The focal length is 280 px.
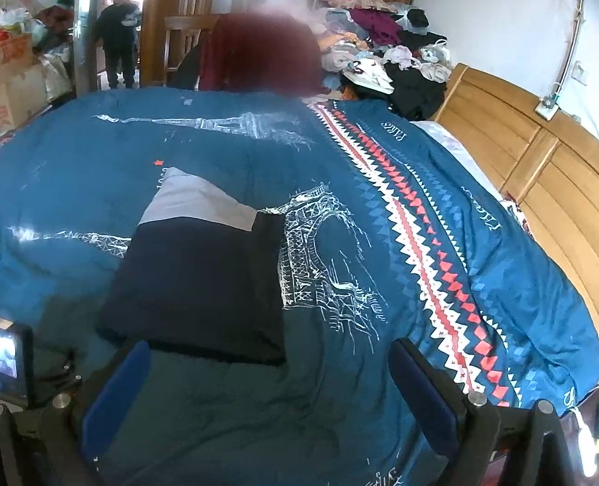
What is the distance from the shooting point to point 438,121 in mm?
1257

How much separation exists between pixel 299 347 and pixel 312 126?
2.721 ft

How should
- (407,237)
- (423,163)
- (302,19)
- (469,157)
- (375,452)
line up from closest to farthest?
1. (375,452)
2. (407,237)
3. (423,163)
4. (469,157)
5. (302,19)

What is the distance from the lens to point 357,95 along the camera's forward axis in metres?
1.375

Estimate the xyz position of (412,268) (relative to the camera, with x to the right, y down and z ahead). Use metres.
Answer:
(0.229, 0.048, 0.541)

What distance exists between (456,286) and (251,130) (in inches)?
29.00

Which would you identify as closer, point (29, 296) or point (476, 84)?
point (29, 296)

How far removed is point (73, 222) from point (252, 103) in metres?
0.891

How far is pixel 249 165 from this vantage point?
2.256 ft

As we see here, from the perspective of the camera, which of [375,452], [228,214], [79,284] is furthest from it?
[228,214]

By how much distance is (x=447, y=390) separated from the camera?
71 millimetres

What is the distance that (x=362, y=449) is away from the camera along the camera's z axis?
28.4 cm

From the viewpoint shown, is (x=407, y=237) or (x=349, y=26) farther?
(x=349, y=26)

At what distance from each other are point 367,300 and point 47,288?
0.532 metres

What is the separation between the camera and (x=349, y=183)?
2.289ft

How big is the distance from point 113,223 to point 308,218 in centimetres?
38.6

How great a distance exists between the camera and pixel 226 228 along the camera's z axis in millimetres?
457

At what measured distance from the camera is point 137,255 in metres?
0.390

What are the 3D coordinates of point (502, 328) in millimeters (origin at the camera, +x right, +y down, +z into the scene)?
(396, 153, 425)

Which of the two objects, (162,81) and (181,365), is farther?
(162,81)

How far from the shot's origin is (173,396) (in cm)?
28.5

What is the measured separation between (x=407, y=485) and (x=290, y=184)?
2.047ft

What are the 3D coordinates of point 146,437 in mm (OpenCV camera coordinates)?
(-172, 224, 236)
